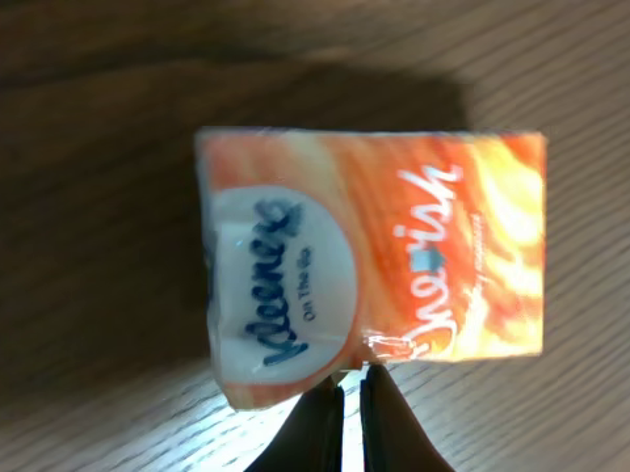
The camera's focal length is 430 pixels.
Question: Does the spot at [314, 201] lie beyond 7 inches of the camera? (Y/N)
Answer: N.

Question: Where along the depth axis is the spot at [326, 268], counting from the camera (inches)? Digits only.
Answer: 3.0

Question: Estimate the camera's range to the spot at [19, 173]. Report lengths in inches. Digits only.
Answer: 3.6

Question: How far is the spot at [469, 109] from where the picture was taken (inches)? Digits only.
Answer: 4.4

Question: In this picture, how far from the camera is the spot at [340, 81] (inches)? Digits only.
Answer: 4.1

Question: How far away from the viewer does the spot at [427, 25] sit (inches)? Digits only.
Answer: 4.2

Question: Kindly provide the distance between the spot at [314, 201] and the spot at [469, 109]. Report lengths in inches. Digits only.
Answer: 2.5

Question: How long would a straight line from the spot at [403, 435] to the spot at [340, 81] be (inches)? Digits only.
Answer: 3.1

